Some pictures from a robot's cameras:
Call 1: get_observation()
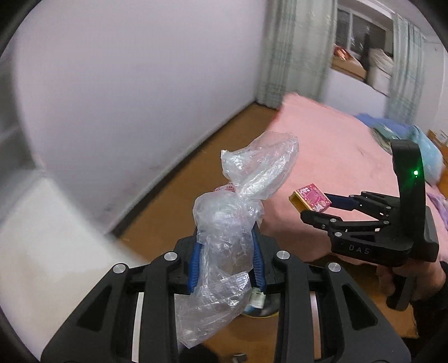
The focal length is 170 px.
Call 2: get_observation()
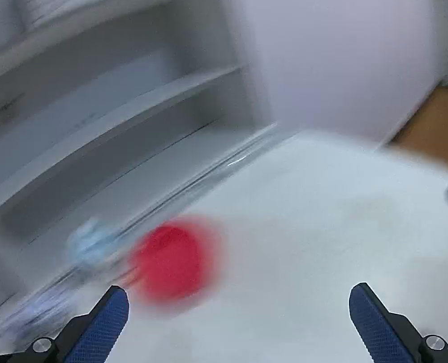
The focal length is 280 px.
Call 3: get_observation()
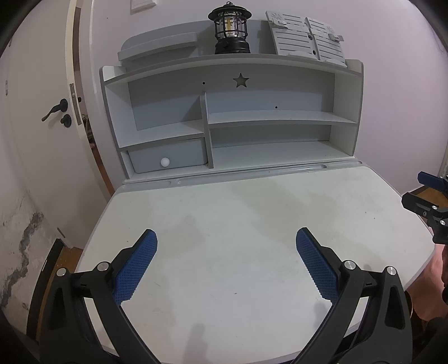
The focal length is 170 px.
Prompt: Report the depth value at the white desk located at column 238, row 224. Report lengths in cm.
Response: 29.8 centimetres

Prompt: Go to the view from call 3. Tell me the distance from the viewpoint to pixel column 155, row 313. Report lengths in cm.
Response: 16.9 centimetres

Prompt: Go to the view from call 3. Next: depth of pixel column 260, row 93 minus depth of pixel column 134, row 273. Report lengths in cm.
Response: 40.7 centimetres

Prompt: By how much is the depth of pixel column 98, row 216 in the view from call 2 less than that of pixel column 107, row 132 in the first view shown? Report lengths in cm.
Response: 14.7 centimetres

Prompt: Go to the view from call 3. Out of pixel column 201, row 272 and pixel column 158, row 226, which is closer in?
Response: pixel column 201, row 272

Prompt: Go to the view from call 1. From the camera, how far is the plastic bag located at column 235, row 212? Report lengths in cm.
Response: 11.1 centimetres

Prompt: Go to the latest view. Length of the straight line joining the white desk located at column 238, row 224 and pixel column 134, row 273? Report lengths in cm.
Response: 23.8 centimetres

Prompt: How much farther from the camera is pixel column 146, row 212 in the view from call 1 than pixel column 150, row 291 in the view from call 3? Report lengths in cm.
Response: 74.8 centimetres

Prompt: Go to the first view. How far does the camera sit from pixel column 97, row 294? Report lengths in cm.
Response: 4.7 centimetres

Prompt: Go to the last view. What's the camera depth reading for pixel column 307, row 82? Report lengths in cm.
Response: 45.9 centimetres

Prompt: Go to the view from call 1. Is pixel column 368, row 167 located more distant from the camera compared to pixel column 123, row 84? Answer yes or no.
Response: yes

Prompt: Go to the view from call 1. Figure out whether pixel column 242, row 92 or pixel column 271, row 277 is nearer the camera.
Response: pixel column 271, row 277

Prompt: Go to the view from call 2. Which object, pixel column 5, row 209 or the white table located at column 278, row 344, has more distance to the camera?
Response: pixel column 5, row 209

